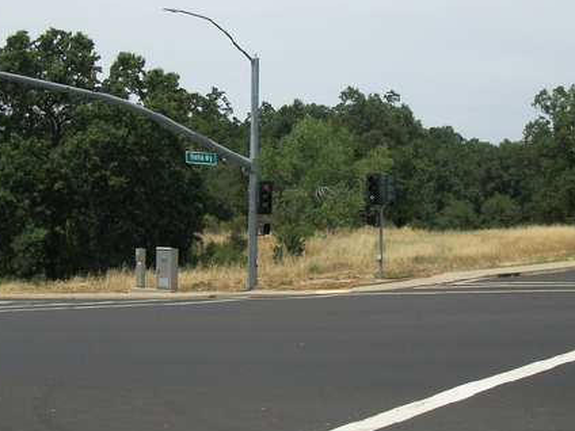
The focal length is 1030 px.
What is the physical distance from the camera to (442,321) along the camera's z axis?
19.4 metres

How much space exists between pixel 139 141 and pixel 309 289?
88.3 ft

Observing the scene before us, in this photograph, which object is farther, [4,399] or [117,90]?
[117,90]

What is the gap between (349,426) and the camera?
9.74m

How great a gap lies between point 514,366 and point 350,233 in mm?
63843

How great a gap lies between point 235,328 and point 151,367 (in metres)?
5.25

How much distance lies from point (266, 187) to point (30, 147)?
26.7 meters

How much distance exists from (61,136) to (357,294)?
3602 cm

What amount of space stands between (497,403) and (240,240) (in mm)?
59999

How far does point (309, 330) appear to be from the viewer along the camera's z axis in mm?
18451

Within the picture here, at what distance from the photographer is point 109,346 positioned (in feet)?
54.4

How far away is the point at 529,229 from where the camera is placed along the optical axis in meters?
70.6

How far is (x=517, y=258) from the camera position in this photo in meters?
48.5

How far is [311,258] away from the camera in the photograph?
48.2 meters

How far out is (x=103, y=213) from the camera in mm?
57967

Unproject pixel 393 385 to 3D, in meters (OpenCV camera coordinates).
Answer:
(1.22, 1.95, 12.02)

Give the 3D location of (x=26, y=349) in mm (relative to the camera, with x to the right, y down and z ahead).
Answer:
(-4157, 2125, 16387)

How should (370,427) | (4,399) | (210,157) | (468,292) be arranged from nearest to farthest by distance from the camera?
1. (370,427)
2. (4,399)
3. (468,292)
4. (210,157)

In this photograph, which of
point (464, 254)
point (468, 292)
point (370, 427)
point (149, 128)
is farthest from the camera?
point (149, 128)

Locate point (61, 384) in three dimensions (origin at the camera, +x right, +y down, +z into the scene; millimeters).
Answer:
(-2764, 2064, 12628)

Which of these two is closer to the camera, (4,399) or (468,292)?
(4,399)

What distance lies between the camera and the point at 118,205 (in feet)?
192

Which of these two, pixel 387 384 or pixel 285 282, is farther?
pixel 285 282
